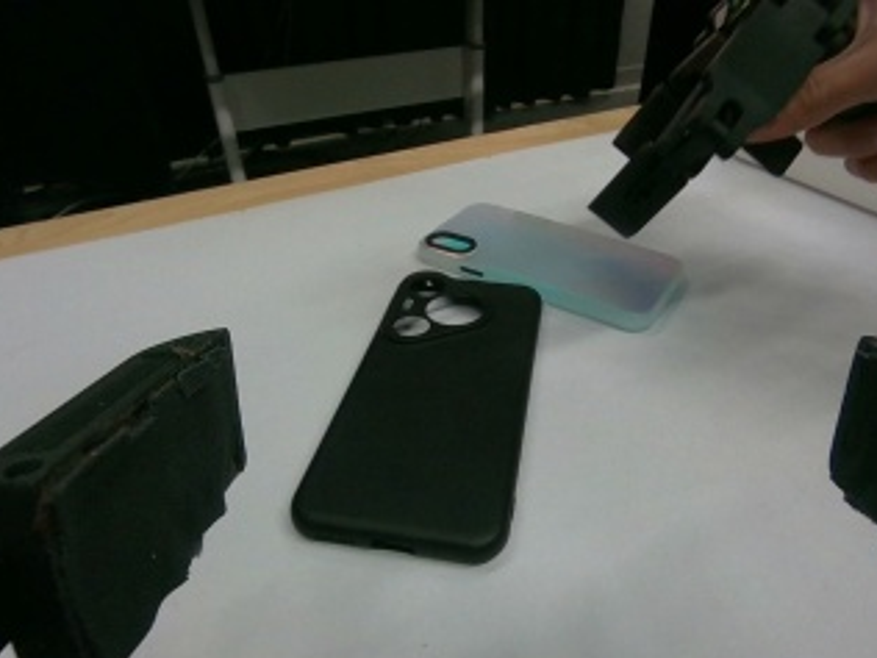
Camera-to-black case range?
Depth: 9.6 in.
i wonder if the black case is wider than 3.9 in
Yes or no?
no
